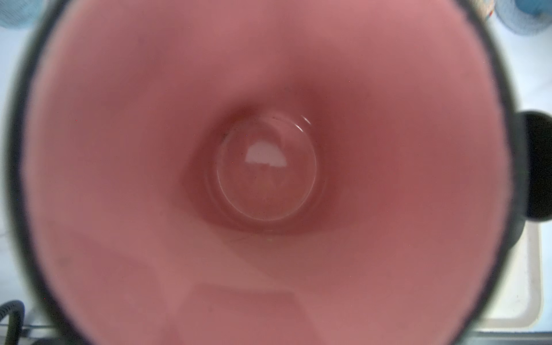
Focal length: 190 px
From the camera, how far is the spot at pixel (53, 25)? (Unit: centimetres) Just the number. 4.8
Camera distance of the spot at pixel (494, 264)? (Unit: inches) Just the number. 1.9
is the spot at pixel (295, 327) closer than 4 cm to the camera No
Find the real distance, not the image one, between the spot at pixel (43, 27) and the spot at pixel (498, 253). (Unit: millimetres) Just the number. 124
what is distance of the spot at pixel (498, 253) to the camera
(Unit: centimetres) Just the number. 4.8
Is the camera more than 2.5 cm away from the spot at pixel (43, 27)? Yes
